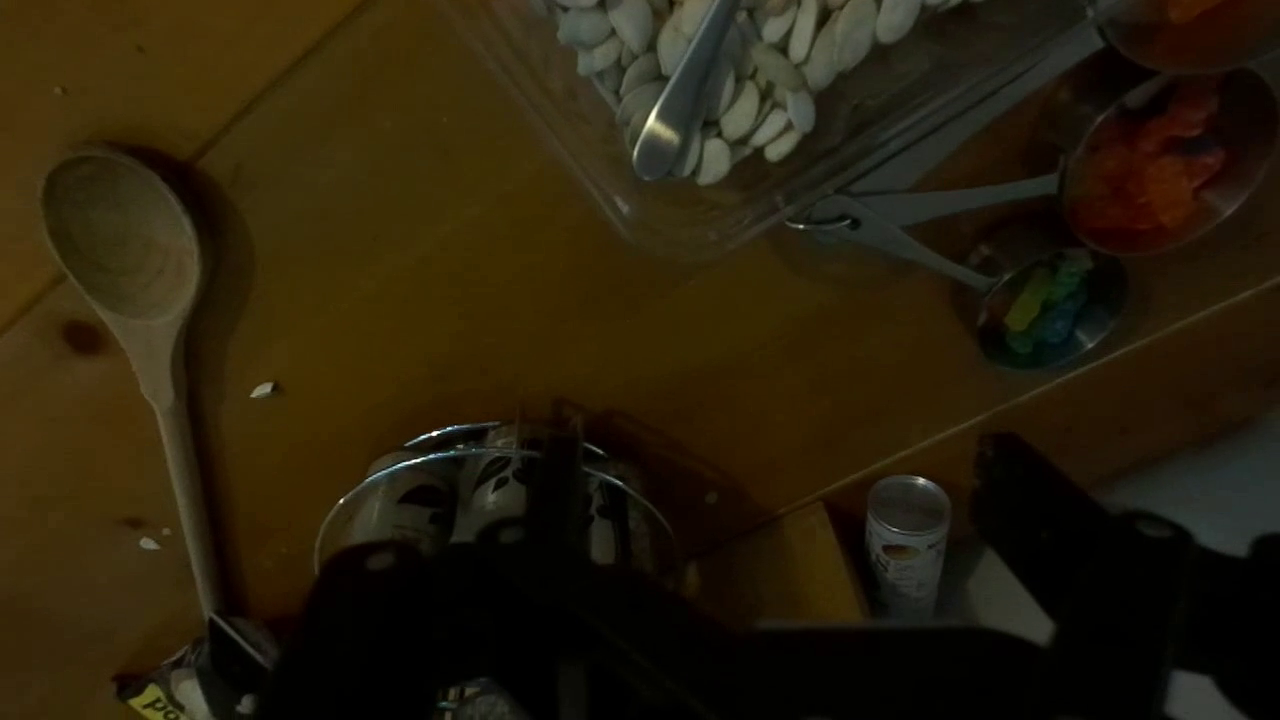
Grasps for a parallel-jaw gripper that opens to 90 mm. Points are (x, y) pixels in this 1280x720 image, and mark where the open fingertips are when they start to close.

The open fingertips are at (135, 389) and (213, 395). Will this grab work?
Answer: Yes

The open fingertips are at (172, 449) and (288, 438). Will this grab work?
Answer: No

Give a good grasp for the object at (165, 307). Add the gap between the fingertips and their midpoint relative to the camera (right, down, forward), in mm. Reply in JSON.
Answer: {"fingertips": [[88, 355], [255, 346]], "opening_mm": 71, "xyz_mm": [-205, -6, 318]}

